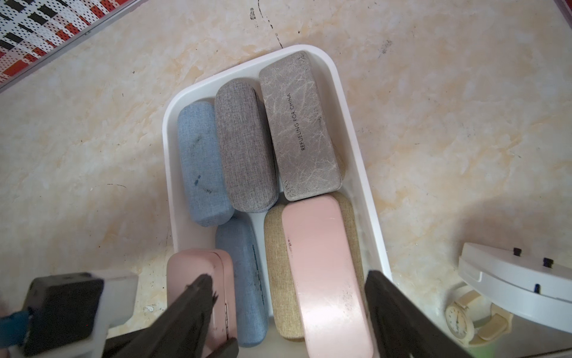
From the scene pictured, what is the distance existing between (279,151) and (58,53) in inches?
25.37

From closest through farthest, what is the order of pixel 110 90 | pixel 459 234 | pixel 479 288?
pixel 479 288 < pixel 459 234 < pixel 110 90

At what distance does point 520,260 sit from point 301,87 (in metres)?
0.284

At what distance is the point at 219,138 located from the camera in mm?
267

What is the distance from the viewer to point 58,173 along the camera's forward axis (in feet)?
1.417

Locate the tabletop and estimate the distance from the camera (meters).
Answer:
[495, 204], 0.254 meters

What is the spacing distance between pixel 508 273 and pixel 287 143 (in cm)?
24.2

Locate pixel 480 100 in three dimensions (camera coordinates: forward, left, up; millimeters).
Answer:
(272, -264, 97)

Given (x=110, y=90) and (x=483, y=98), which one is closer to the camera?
(x=483, y=98)

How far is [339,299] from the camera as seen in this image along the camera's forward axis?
8.63 inches

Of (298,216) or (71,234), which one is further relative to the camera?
(71,234)

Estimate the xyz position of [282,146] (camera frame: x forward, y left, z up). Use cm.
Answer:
(24.9, 0.5, 3.5)

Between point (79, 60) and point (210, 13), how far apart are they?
0.342 m

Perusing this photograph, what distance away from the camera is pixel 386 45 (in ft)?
1.014

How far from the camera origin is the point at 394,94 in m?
0.298

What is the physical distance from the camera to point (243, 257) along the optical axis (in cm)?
27.9

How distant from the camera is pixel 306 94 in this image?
0.805 feet

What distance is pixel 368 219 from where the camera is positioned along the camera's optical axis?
22.4 centimetres

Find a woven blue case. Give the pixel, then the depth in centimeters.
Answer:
(201, 161), 27.6 centimeters
